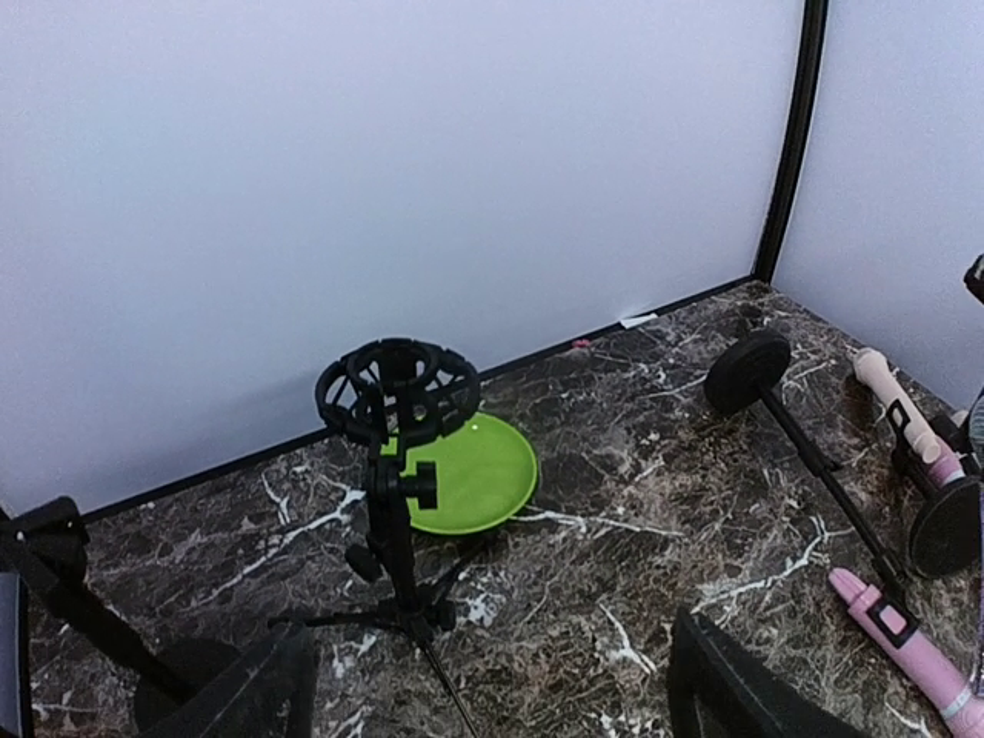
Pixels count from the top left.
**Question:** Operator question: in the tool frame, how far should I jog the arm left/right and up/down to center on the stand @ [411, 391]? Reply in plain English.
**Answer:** To center the stand @ [411, 391] on the tool axis, the gripper moves 0.041 metres to the left and 0.041 metres down.

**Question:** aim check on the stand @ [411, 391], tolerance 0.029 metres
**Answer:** No.

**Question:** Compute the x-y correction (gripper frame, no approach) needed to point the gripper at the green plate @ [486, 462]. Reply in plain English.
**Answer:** The alignment correction needed for the green plate @ [486, 462] in the tool frame is 0.002 metres to the right and 0.193 metres down.

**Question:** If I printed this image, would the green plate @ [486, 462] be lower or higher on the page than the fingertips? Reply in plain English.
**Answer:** In the image, the green plate @ [486, 462] appears higher than the fingertips.

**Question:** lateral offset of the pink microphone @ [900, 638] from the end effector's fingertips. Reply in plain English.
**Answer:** For the pink microphone @ [900, 638]: 0.334 metres to the right.

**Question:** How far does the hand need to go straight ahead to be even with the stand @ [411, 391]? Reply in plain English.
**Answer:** About 0.199 metres, forward only.

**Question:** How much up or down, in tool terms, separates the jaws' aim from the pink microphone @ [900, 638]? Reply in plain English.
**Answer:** Looks like 0.226 metres down.

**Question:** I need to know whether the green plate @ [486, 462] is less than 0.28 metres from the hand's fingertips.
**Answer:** No.

